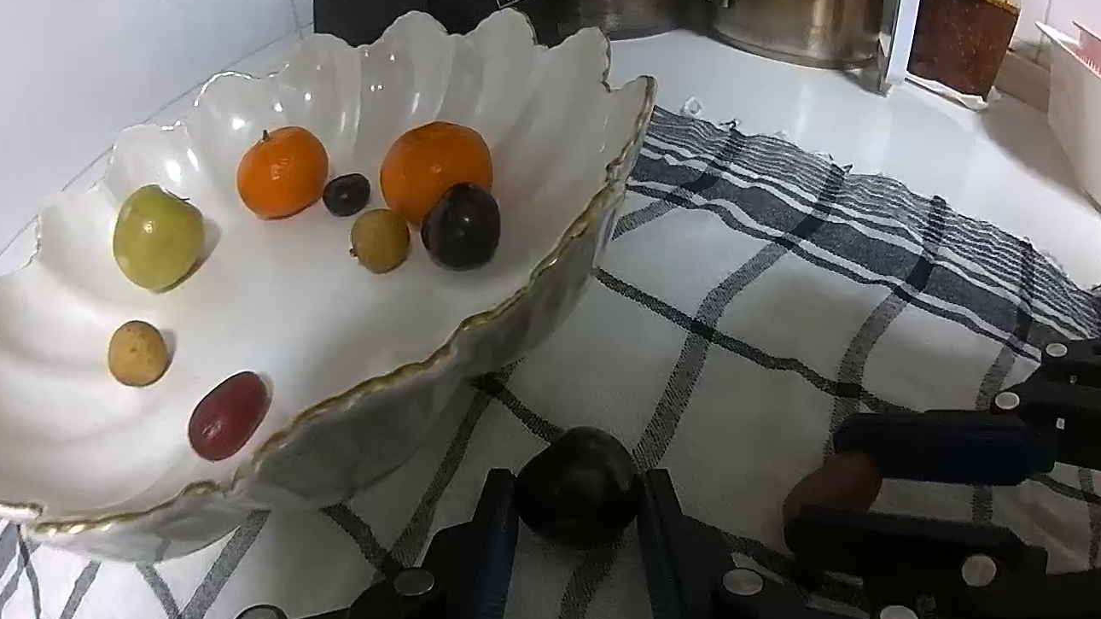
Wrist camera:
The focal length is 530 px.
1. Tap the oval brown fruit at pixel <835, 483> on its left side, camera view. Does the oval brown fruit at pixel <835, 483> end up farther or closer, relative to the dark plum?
Farther
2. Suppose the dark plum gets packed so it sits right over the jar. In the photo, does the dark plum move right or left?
Right
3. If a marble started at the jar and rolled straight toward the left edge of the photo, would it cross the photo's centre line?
Yes
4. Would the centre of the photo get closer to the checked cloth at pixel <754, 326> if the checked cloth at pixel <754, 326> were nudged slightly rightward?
No
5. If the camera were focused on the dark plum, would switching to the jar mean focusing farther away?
Yes
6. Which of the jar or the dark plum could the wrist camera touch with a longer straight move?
The jar
